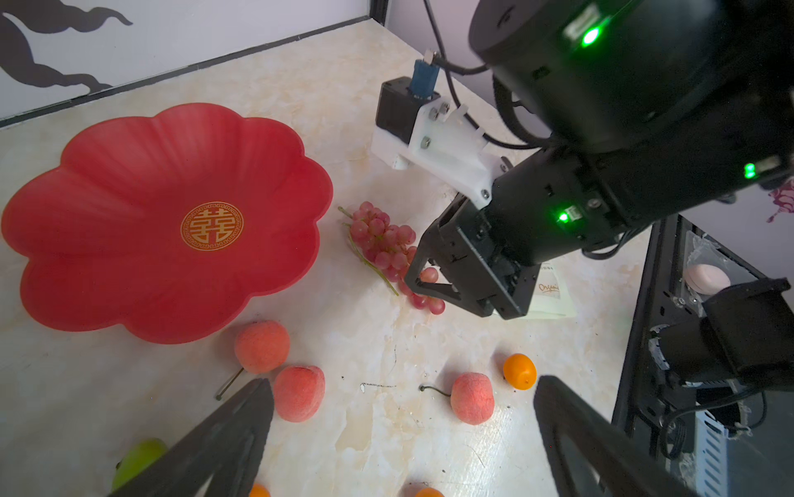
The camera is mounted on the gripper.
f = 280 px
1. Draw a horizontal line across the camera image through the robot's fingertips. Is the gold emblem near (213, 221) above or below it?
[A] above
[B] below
[A] above
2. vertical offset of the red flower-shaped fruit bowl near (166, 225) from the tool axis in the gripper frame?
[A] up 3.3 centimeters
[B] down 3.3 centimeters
[B] down 3.3 centimeters
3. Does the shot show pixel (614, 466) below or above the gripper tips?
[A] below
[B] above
[A] below
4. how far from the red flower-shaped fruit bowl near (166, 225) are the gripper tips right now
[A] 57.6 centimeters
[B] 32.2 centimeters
[B] 32.2 centimeters
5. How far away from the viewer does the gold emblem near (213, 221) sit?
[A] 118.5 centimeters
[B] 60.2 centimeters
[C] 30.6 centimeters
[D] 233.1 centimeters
[C] 30.6 centimeters
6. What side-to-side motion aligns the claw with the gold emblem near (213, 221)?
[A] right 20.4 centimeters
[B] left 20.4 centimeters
[B] left 20.4 centimeters
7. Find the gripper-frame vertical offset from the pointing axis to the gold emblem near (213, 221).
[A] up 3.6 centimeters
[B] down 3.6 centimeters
[B] down 3.6 centimeters
